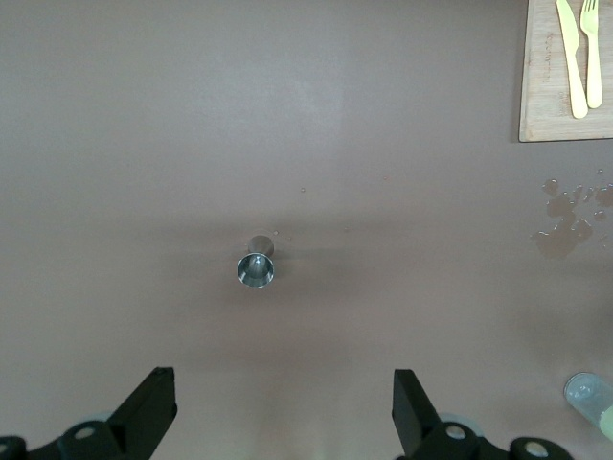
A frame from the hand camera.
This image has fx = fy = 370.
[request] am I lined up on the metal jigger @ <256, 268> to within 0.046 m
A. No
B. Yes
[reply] A. No
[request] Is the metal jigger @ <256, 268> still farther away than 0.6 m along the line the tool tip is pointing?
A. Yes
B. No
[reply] B. No
